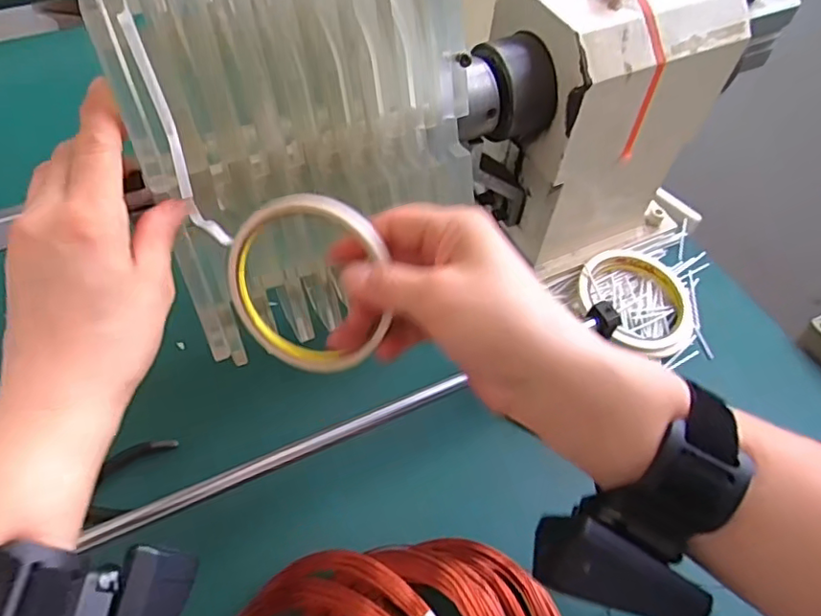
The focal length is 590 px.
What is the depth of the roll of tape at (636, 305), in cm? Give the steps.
Edge pixels: (580, 302), (692, 302)
Real size ≈ 8.9 cm
Size in pixels = 692 - 580 = 112 px
Distance from the camera = focal length · real size / size in pixels = 590 · 8.9 / 112 = 46.9 cm
